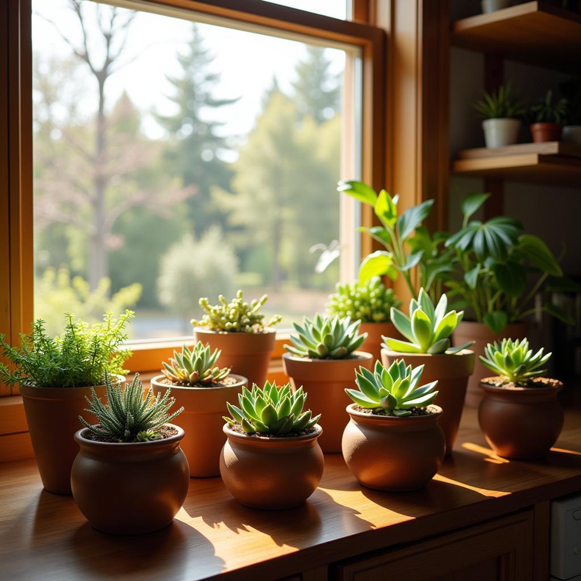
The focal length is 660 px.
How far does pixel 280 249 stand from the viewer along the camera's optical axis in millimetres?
7410

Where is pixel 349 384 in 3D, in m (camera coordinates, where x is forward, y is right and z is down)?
(1.31, 0.12, 0.19)

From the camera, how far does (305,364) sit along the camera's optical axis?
1296 mm

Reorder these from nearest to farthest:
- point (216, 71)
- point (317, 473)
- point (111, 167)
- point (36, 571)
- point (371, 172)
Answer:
1. point (36, 571)
2. point (317, 473)
3. point (371, 172)
4. point (216, 71)
5. point (111, 167)

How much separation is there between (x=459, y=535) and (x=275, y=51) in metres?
1.39

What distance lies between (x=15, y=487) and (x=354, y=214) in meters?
1.14

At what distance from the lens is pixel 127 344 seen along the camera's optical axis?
154 centimetres

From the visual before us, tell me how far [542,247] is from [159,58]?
1633 millimetres

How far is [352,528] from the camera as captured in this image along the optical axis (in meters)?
0.93

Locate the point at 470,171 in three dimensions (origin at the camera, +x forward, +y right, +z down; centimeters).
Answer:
(183, 50, -33)

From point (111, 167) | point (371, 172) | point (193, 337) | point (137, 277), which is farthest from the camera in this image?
point (137, 277)

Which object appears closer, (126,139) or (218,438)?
(218,438)

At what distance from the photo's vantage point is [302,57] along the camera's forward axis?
2500 millimetres

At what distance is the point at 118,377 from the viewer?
1153 millimetres

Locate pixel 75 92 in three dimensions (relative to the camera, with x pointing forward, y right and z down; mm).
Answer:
(4723, -1547, -1429)

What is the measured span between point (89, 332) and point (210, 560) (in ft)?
1.60

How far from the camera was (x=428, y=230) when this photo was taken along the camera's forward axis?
181 centimetres

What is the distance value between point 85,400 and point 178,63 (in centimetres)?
275

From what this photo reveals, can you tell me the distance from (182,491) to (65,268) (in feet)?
17.4

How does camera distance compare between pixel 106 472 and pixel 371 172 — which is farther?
pixel 371 172

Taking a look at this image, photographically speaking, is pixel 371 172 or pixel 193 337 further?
pixel 371 172

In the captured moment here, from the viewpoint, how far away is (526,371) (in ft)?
4.28

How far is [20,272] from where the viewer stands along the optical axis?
1.31m
